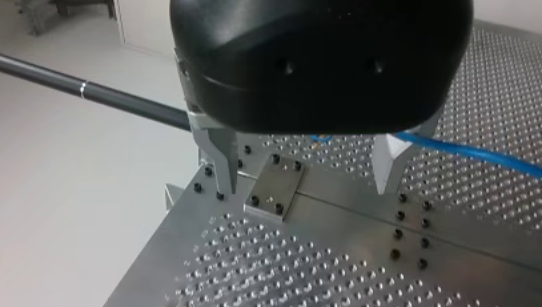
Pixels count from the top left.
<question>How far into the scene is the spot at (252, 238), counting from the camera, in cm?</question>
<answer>44.3 centimetres</answer>
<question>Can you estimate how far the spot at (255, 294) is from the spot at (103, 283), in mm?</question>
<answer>912 millimetres</answer>
